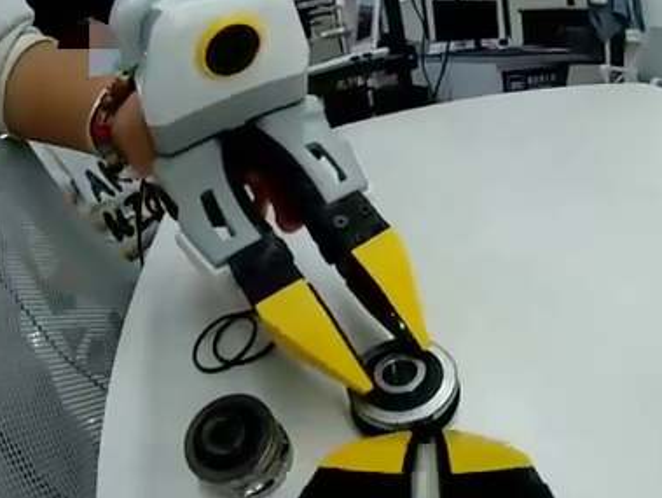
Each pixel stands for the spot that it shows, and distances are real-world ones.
Straight-line distance, the point at (643, 331) to the point at (608, 39): 96 in.
Straight-line distance, the point at (423, 308) to the point at (531, 154): 10 in.
Straight-line distance, the point at (320, 411) to the point at (615, 322): 6 in.
Of the point at (615, 322) and the point at (423, 308), the one with the larger depth is the point at (423, 308).
Between the point at (137, 378) and the point at (320, 411), the nearer to the camera turns out to be the point at (320, 411).
